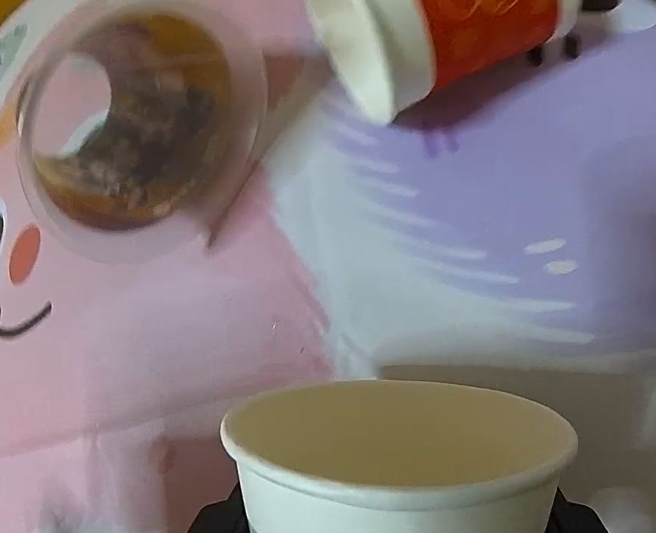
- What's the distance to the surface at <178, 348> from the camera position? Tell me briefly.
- The surface at <178, 348> has a depth from the camera of 17.6 centimeters.
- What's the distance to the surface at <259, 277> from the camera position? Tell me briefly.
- The surface at <259, 277> has a depth from the camera of 17.2 centimeters.
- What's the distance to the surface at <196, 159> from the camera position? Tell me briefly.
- The surface at <196, 159> has a depth from the camera of 19.1 centimeters.
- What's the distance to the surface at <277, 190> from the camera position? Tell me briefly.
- The surface at <277, 190> has a depth from the camera of 18.1 centimeters.
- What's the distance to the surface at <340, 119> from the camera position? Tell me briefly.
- The surface at <340, 119> has a depth from the camera of 18.2 centimeters.
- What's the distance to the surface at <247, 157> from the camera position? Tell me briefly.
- The surface at <247, 157> has a depth from the camera of 19.0 centimeters.
